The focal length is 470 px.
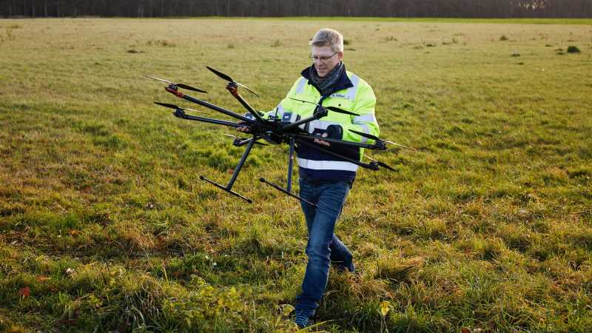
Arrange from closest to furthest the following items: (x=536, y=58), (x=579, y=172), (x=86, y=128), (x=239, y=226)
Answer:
(x=239, y=226) < (x=579, y=172) < (x=86, y=128) < (x=536, y=58)

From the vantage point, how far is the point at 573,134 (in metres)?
12.3

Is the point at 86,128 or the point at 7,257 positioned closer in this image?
the point at 7,257

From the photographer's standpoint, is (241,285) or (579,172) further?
(579,172)

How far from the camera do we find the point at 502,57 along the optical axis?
3147cm

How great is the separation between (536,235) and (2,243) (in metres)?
7.28

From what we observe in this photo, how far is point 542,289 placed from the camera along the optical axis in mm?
5367

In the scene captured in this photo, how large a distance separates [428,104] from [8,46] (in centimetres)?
2789

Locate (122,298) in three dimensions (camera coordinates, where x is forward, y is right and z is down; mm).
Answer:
(4832, -1767, 1345)

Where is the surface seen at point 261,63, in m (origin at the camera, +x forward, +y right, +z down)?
(27.42, -1.99, -5.96)

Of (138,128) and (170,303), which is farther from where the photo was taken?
(138,128)

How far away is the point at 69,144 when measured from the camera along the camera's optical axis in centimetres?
1059

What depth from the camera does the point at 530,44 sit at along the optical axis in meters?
40.8

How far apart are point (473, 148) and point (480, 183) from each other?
8.42ft

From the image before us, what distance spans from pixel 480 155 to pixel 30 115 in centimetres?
1166

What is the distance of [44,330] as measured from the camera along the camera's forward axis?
181 inches

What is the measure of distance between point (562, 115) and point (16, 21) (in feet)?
230

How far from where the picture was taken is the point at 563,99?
667 inches

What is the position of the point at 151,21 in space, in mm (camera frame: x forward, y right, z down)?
(78938, -24059, -24059)

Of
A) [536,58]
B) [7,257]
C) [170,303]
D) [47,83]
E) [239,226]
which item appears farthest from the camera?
[536,58]

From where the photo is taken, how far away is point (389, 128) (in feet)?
43.9

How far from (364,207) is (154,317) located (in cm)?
420

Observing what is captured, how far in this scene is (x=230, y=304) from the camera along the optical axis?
174 inches
